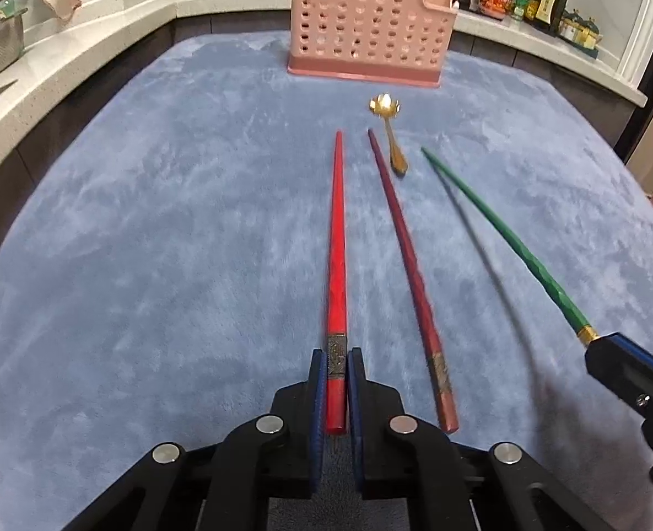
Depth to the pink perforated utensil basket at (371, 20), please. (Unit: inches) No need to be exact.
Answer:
Its depth is about 11 inches.
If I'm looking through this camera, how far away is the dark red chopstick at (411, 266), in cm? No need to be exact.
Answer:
It's 19 centimeters away.
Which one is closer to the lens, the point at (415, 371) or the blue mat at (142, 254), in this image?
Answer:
Pretty sure it's the point at (415, 371).
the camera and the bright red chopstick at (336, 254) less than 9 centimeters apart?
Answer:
no
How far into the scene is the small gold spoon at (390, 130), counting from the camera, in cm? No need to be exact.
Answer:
Approximately 28 centimeters.
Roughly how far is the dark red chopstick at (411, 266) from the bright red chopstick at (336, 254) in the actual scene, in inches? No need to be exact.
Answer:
approx 2 inches
